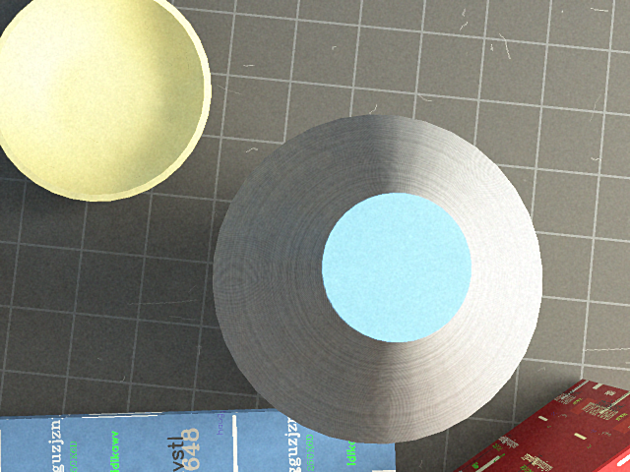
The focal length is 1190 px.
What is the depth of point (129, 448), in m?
0.53
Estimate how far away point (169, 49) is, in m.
0.54
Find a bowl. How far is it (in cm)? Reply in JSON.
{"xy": [101, 94], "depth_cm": 55.0}
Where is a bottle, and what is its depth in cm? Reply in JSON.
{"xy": [377, 278], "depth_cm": 23.7}
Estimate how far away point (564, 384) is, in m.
0.55
